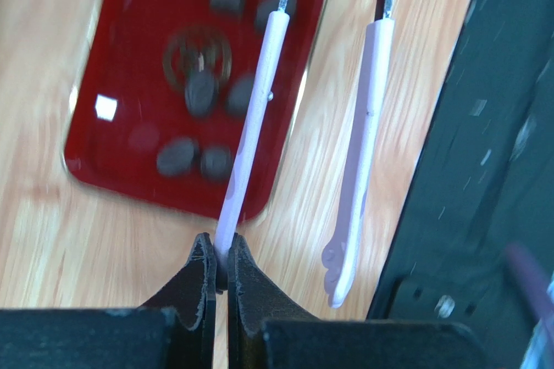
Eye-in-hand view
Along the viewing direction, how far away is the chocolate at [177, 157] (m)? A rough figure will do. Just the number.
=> 0.27
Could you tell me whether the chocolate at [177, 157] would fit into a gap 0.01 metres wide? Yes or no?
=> No
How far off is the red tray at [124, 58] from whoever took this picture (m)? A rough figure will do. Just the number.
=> 0.29
